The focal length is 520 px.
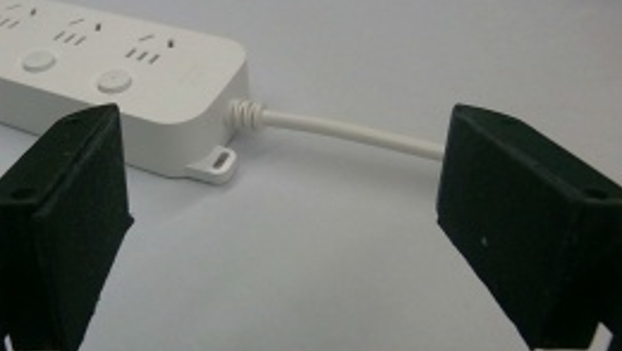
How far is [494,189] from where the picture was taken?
96mm

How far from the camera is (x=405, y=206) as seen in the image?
0.218 meters

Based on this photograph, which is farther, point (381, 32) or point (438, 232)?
point (381, 32)

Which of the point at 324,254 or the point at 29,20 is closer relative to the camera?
the point at 324,254

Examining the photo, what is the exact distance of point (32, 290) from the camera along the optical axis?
2.88 inches

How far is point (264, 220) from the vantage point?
20.8 centimetres

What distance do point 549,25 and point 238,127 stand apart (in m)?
0.212

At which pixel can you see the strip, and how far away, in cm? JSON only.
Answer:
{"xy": [56, 77], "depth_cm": 21.7}

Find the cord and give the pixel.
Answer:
(340, 130)

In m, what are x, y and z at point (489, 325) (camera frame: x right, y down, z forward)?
(0.059, 0.050, 0.182)

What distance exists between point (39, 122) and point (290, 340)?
151mm

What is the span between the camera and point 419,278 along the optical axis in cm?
19.3

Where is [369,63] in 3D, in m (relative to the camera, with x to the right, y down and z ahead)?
(0.031, -0.062, 0.292)

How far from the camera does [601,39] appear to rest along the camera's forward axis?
31.9 centimetres

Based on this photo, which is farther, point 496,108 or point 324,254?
point 496,108

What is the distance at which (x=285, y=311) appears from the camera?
0.590 feet

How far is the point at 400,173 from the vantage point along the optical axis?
0.231 metres

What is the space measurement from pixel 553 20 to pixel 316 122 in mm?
198

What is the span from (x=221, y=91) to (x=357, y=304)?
10.1 cm
